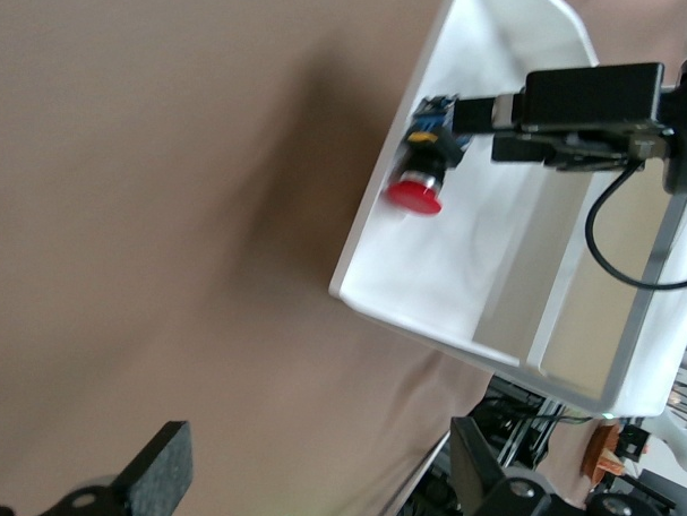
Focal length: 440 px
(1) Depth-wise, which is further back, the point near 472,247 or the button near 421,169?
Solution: point near 472,247
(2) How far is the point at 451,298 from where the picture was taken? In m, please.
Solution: 0.401
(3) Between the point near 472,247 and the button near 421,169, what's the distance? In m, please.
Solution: 0.138
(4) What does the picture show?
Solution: A white tray with compartments on a plain brownish surface, with a red-topped button inside it, black robotic parts around it and some clutter at the lower right.
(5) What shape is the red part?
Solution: Round, like a disc
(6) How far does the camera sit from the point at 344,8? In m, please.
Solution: 0.416
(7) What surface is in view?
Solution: A plain, brownish-beige surface
